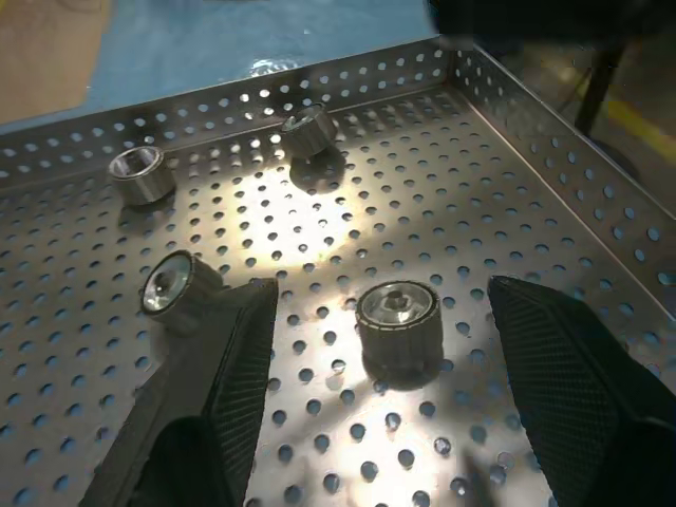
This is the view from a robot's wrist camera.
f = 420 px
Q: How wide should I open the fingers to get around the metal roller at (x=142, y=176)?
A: 3.5 centimeters
